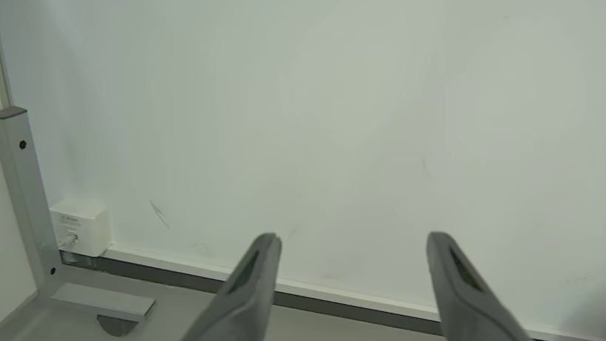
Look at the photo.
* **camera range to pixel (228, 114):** 24.7 inches
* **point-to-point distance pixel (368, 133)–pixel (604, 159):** 15.6 inches
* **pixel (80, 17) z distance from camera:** 24.0 inches
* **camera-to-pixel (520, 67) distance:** 20.6 inches
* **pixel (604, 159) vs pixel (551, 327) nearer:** pixel (604, 159)
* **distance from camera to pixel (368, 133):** 23.6 inches
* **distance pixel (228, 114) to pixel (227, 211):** 7.3 inches
